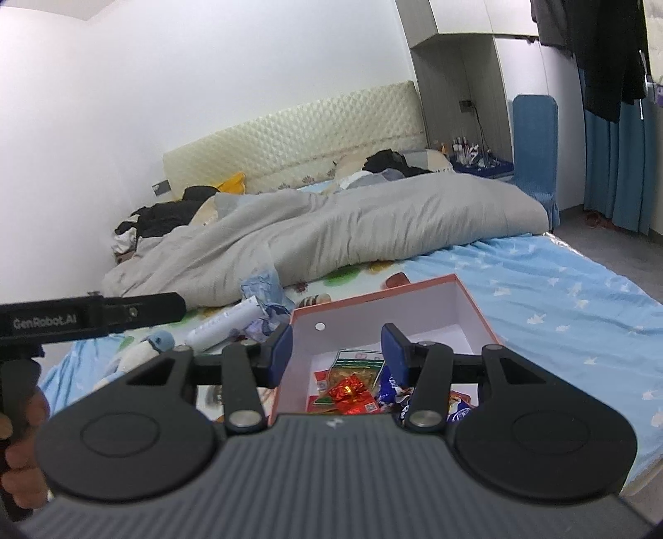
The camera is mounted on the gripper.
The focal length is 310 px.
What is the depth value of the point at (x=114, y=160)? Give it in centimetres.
188.4
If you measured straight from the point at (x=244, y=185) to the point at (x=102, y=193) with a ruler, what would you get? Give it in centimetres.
108.9
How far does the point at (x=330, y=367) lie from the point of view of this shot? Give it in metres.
0.548
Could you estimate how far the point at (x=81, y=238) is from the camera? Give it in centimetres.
144.4
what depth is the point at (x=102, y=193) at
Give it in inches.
67.2
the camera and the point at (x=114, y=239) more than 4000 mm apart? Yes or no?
no
